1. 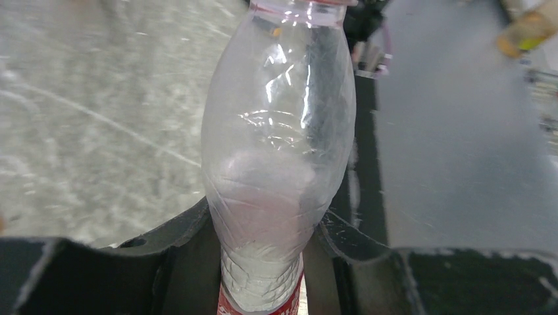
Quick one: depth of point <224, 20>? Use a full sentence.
From the lens, point <224, 20> is about 500 mm away.

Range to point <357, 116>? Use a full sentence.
The depth at point <357, 116> is 486 mm.

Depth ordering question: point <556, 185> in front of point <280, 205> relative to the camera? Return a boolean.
false

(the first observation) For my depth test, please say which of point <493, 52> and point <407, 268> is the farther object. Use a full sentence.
Of point <493, 52> and point <407, 268>, the more distant from the viewpoint is point <493, 52>.

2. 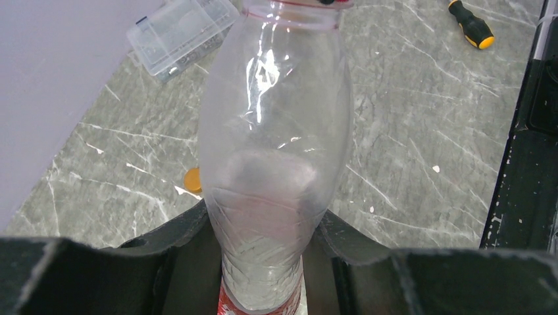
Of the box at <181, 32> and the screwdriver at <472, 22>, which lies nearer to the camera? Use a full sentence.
Of the box at <181, 32> and the screwdriver at <472, 22>, the camera is closer to the screwdriver.

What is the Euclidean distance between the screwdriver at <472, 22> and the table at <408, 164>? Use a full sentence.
The distance of the screwdriver at <472, 22> from the table at <408, 164> is about 247 mm.

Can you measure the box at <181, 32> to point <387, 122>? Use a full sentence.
The direct distance between the box at <181, 32> and point <387, 122> works out to 419 mm.

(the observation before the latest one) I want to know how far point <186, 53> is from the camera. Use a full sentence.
Looking through the camera, point <186, 53> is about 462 mm away.

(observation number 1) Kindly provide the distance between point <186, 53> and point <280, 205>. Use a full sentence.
The real-world distance between point <186, 53> and point <280, 205> is approximately 446 mm.

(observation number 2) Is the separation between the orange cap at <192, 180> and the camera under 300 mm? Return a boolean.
false

